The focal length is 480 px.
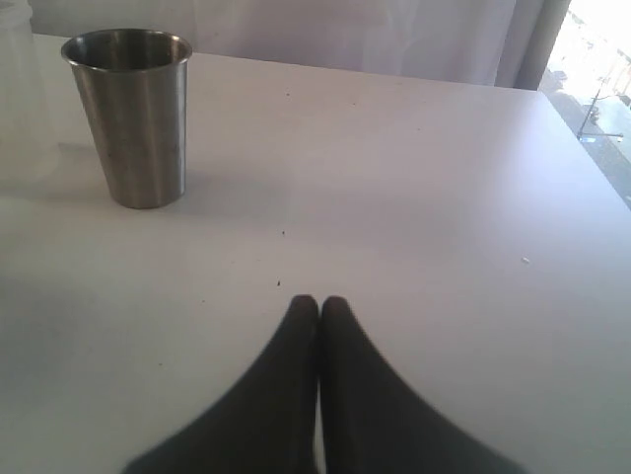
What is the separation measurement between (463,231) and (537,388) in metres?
0.15

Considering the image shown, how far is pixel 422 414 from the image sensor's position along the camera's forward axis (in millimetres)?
71

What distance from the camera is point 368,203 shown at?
0.45 metres

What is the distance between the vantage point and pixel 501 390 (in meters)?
0.29

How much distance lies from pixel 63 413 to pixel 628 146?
1.60 meters

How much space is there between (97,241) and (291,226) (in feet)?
0.50

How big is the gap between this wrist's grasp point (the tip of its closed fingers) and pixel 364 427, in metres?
0.06

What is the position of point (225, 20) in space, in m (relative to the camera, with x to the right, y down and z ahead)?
(-0.133, -0.291, 0.731)

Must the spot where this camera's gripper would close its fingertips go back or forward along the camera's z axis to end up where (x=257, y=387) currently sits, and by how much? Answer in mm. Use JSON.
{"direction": "back", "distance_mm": 43}

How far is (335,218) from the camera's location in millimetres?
424

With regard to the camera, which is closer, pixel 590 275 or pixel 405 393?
pixel 405 393

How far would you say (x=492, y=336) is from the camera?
12.92 inches

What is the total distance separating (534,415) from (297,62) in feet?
2.02

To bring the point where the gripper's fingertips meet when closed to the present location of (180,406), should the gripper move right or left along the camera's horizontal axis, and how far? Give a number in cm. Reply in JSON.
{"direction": "left", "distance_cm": 7.5}

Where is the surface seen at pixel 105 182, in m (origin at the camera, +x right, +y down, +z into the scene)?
(-0.187, -0.030, 0.438)

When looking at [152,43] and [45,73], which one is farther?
[45,73]

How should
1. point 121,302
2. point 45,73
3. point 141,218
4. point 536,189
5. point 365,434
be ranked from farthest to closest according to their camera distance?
point 45,73 → point 536,189 → point 141,218 → point 121,302 → point 365,434

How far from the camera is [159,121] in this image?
363 mm

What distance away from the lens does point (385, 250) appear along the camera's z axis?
39.3 cm

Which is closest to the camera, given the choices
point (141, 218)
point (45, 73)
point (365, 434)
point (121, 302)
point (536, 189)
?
point (365, 434)

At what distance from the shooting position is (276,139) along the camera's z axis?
535 millimetres

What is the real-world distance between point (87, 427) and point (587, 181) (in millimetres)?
502

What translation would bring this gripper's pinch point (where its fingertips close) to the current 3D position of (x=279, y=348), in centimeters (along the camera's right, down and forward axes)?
(-0.8, -0.9, -3.0)

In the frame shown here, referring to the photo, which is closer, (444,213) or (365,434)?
(365,434)

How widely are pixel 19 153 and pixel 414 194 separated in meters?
0.35

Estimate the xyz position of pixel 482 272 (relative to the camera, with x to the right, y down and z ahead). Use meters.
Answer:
(0.131, 0.044, 0.381)

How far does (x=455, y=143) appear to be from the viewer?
22.21 inches
